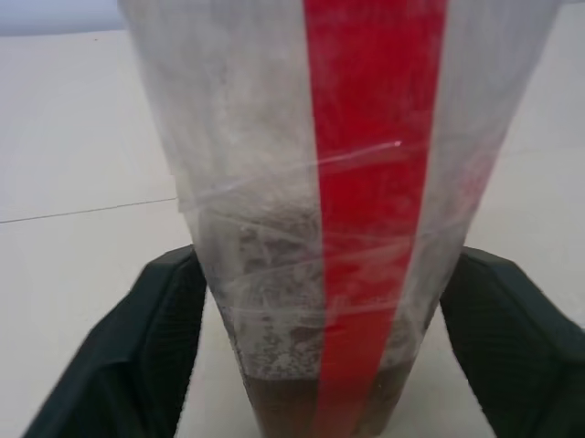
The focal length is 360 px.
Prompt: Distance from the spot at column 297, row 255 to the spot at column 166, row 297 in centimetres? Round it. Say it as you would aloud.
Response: three centimetres

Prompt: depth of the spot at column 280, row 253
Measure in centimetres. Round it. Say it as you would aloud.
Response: six centimetres

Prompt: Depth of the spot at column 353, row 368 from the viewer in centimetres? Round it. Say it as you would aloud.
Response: seven centimetres

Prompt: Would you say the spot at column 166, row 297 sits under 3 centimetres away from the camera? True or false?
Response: false

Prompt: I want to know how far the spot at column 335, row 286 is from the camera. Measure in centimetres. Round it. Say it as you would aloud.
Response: six centimetres

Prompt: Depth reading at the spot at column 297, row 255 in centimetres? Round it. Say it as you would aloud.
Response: six centimetres

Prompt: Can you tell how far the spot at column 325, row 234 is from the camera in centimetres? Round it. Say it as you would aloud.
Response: six centimetres

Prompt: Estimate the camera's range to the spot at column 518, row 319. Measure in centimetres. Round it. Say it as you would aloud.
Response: six centimetres

